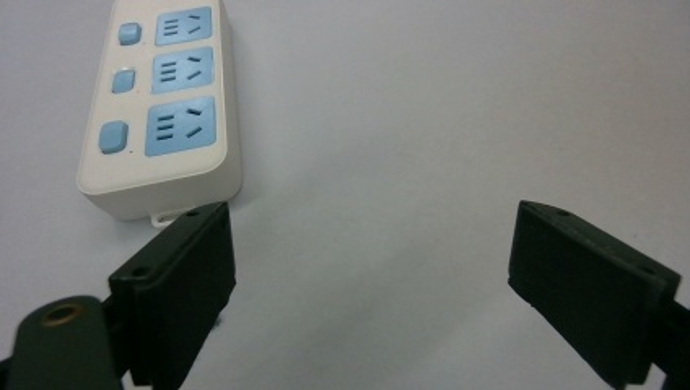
### Find the true width of the blue switch at (x=116, y=129). Measure in millimetres. Return JSON.
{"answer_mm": 13}

